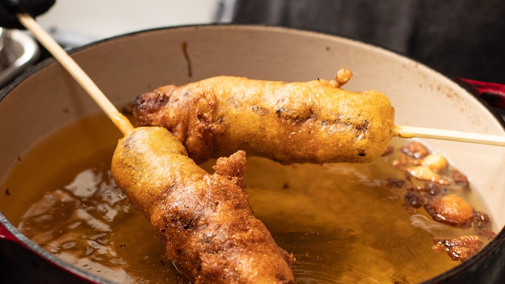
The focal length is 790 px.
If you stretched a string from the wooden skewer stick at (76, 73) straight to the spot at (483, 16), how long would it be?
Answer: My estimate is 34.9 cm.
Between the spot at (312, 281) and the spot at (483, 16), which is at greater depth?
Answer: I think the spot at (483, 16).
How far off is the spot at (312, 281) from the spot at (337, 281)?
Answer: ~1.2 cm
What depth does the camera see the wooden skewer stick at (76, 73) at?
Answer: I'd estimate 41.9 cm.
